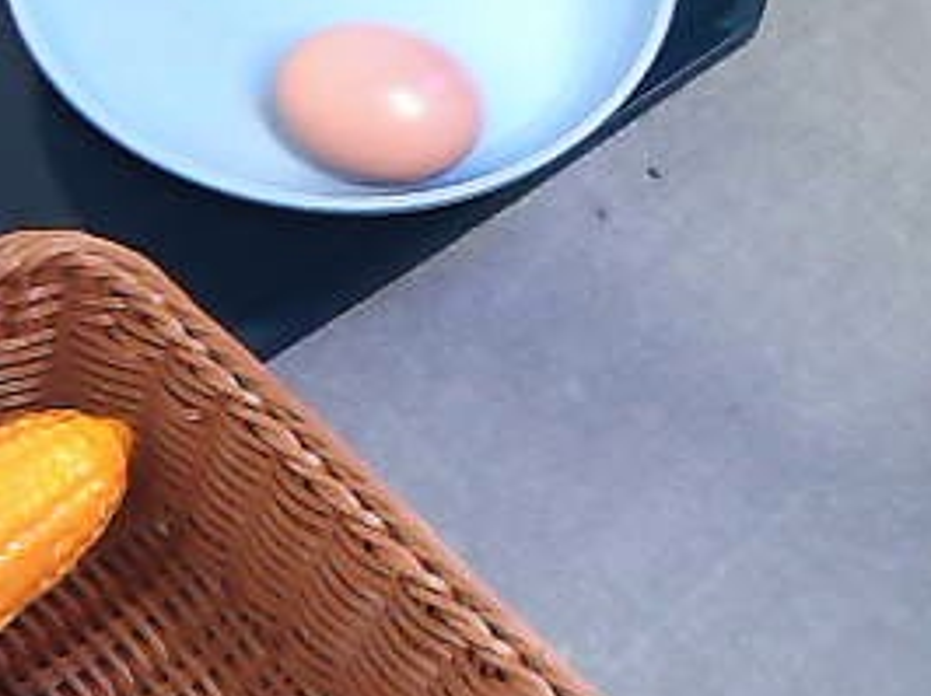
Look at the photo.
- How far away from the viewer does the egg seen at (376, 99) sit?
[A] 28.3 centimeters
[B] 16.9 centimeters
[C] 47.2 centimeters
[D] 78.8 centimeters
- C
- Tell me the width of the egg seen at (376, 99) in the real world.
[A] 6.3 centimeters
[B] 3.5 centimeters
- A
